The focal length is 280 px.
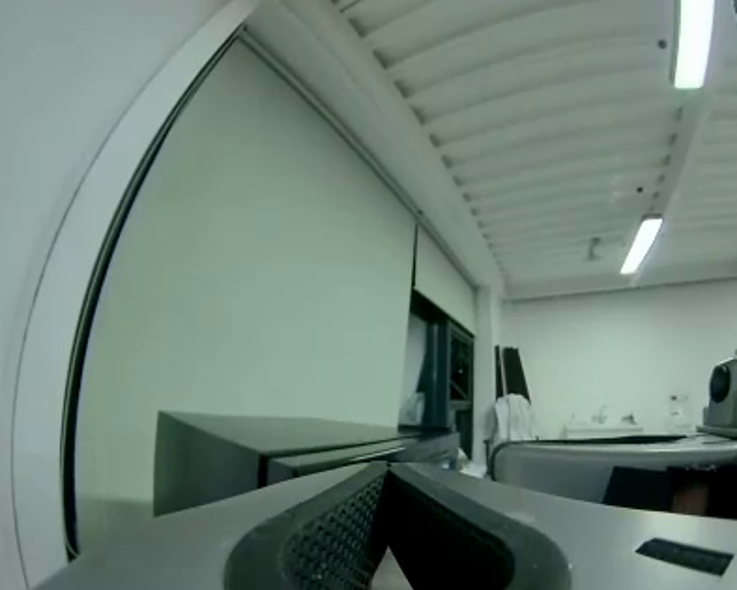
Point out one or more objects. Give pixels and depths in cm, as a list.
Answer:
- fridge [266, 450]: 22.6 cm

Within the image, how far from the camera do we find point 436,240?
2770mm

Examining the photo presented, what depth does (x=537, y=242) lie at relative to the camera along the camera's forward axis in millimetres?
3088

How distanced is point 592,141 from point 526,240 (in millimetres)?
1496

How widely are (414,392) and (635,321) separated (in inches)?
141.21

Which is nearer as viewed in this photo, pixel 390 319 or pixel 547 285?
pixel 390 319

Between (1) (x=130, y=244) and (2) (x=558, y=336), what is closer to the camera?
(1) (x=130, y=244)

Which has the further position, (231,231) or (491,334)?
(491,334)

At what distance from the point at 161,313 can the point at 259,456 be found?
75.4 cm

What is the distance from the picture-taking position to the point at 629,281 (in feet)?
10.837

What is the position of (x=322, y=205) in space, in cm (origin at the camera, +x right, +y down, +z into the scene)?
(-23.8, -47.0, 144.6)

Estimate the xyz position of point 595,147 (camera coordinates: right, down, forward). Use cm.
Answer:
(175.8, -121.5, 174.6)

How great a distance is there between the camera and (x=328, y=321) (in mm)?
1372

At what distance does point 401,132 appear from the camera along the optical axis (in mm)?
1751

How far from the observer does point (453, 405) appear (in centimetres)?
279.8

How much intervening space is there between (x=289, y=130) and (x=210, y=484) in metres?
1.487

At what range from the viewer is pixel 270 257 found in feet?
3.724

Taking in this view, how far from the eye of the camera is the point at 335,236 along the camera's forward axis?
4.948ft
